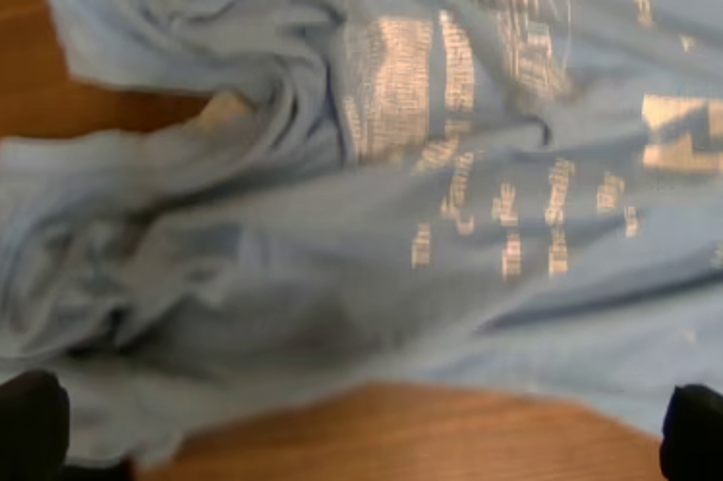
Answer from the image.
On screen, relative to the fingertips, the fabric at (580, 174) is higher.
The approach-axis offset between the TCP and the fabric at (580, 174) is 19 centimetres.
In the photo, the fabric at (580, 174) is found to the right of the gripper.
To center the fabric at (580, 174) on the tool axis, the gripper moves 10 centimetres right and 5 centimetres down.
